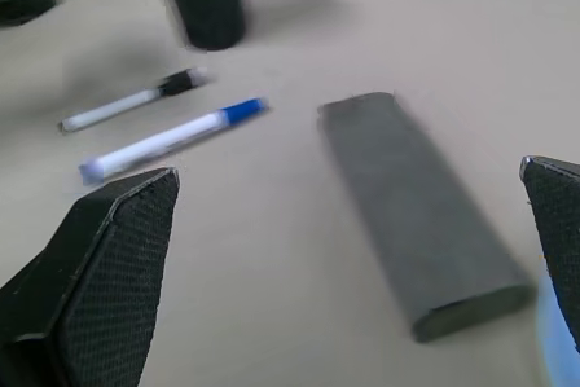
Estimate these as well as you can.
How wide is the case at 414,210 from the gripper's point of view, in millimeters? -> 56 millimeters
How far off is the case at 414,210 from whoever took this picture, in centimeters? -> 26.5 centimeters
